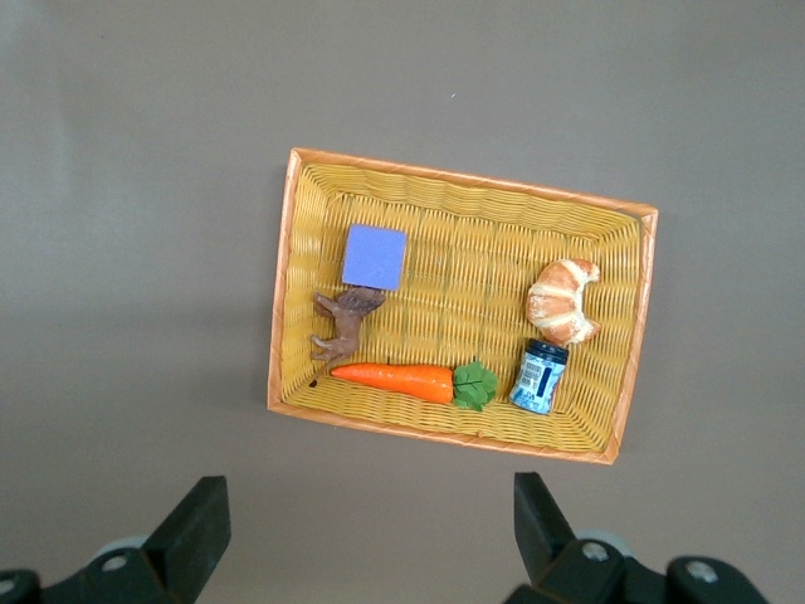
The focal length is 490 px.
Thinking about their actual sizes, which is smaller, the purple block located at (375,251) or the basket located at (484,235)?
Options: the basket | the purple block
the purple block
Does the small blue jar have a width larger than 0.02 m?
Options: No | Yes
Yes
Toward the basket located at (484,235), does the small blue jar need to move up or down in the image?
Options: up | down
up
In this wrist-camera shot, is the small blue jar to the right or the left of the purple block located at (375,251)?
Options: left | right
right
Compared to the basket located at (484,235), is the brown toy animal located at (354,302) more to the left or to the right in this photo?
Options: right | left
left
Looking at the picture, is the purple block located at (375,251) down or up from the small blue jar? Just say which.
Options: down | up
up
